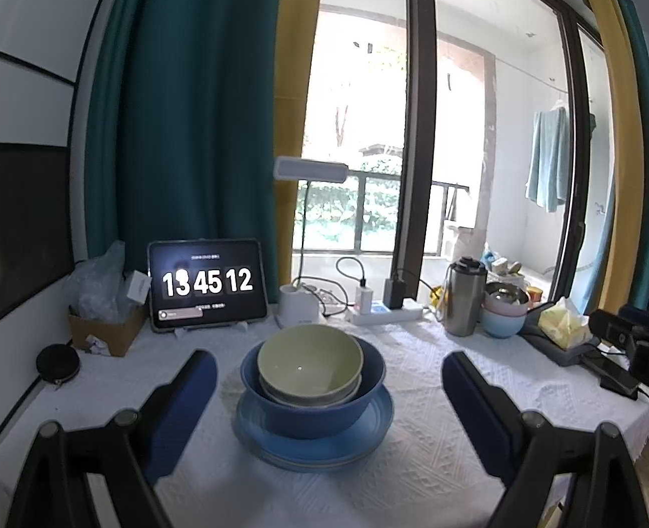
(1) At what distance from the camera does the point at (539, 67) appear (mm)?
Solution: 1890 mm
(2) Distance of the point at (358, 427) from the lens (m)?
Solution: 0.334 m
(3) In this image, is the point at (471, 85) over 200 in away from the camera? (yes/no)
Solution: No
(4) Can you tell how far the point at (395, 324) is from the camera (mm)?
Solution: 681 mm
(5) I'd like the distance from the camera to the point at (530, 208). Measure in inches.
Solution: 93.2 in
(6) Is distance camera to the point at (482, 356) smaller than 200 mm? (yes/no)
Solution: No
